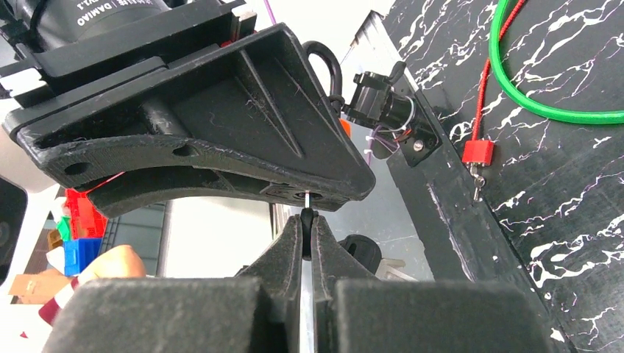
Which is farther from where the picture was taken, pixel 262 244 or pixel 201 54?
pixel 262 244

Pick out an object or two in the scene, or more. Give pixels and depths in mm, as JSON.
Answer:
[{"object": "thin silver metal key", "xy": [307, 199], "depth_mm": 147}]

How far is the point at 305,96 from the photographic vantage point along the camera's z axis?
5.60 inches

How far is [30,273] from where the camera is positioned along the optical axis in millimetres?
1881

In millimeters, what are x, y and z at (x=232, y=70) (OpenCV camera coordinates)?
(-32, -44, 128)

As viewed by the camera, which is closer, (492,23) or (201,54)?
(201,54)

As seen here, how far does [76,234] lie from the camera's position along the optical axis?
1.945 m

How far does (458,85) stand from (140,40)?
1.600 ft

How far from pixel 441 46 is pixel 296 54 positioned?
0.497 m

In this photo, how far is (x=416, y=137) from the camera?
0.543m

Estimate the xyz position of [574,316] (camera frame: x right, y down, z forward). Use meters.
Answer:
(0.261, 0.137, 0.315)

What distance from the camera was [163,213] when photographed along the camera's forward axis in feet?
7.469

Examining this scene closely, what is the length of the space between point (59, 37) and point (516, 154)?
446mm

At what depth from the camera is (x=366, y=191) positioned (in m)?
0.141

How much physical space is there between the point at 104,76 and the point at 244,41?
5.1 centimetres

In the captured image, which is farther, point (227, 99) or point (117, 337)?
point (227, 99)

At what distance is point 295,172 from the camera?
5.17 inches

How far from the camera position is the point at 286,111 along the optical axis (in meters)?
0.137
